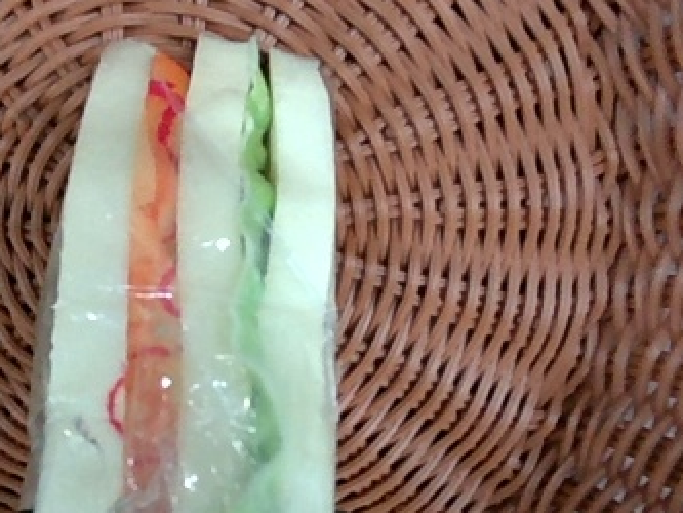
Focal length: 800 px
From where this photo was taken, how far away is the spot at <468, 319>, in mm? No need to be exact. Spell it out. One hundred ninety-six millimetres
What is the distance between the sandwich at <181, 429> and the spot at <320, 470>, measured point to point, in mm? No need to be exact. Spell it out. (Use 'null' if it's out of view.) Twenty-four millimetres
